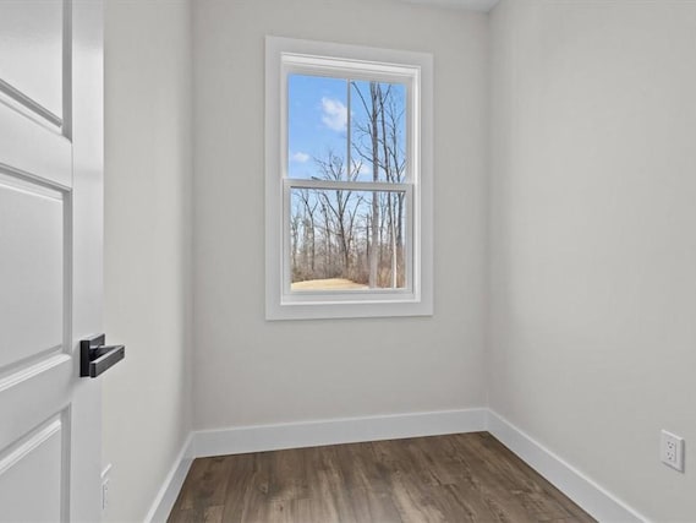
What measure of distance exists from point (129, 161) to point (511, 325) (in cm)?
208

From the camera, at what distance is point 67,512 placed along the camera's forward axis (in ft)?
2.72

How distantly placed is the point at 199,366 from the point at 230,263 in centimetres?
59

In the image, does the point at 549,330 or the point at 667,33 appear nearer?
the point at 667,33

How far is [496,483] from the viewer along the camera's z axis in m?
2.14

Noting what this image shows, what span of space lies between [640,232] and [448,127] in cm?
135

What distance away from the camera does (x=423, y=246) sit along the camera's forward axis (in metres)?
2.70

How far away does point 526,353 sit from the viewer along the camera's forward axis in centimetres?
239

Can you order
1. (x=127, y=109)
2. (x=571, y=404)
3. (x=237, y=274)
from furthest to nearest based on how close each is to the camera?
(x=237, y=274) → (x=571, y=404) → (x=127, y=109)

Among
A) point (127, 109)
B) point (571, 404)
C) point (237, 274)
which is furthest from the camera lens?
point (237, 274)

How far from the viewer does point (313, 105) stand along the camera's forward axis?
2.68 metres

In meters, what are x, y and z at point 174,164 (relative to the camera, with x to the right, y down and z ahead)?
(-0.78, -0.43, 2.02)

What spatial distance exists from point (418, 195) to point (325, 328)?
973 mm

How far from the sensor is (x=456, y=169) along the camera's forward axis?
274 cm

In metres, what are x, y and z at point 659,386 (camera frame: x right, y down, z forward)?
(1.12, 0.45, 1.60)

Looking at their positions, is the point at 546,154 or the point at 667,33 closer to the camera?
the point at 667,33

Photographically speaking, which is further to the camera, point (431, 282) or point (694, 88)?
point (431, 282)

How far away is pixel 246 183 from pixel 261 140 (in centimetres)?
25

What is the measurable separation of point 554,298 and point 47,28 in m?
2.15

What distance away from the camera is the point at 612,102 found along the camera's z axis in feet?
5.93

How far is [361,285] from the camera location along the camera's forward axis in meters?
2.75

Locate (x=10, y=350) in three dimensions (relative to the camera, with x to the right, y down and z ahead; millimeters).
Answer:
(-492, 130, 658)

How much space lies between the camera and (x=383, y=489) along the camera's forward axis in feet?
6.86
